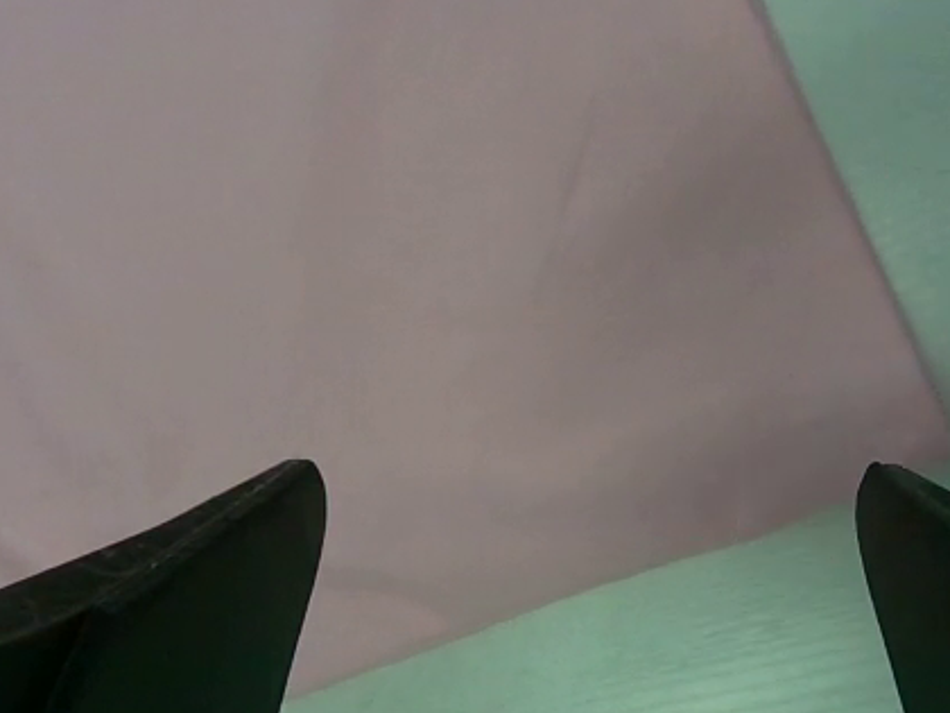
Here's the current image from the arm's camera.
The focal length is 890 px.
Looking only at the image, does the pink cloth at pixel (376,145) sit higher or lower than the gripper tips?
In the image, the pink cloth at pixel (376,145) appears higher than the gripper tips.
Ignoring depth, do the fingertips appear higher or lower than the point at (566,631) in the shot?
In the shot, the fingertips appear higher than the point at (566,631).
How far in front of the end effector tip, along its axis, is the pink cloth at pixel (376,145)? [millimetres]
133mm or so.
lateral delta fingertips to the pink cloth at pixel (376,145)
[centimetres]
6.0cm left or so.
